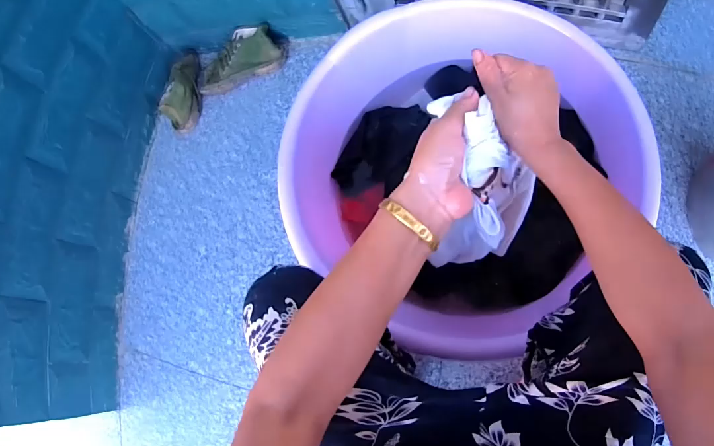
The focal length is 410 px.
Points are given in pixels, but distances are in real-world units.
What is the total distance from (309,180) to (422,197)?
33.6cm

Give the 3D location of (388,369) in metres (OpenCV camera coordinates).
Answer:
(0.028, 0.141, 0.371)

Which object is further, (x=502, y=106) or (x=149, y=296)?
(x=149, y=296)

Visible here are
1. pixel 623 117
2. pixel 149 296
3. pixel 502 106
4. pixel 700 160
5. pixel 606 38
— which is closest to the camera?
pixel 502 106

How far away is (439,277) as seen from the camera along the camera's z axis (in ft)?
1.905

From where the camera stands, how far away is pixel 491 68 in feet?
1.083

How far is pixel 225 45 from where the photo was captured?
0.858 metres

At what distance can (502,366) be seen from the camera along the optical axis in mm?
646

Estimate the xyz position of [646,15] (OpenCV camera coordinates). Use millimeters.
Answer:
(538, -404, 550)

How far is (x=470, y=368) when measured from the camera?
0.663m

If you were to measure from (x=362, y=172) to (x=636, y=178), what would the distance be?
1.482ft

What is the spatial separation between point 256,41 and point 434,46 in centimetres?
42.1

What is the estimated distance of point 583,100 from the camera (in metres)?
0.587

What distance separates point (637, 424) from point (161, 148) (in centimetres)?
105.1

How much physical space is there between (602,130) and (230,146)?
74.5 cm

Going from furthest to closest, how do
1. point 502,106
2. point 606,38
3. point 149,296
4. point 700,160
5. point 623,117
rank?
point 149,296, point 606,38, point 700,160, point 623,117, point 502,106

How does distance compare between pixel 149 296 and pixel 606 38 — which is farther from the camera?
pixel 149 296

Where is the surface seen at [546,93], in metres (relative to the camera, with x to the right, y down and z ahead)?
(0.167, -0.118, 0.320)

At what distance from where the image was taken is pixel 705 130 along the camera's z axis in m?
0.603

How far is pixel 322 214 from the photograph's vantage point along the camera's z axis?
24.84 inches

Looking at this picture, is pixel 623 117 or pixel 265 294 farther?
pixel 623 117

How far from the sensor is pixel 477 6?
58.5 cm

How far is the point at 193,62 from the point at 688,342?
107.0cm
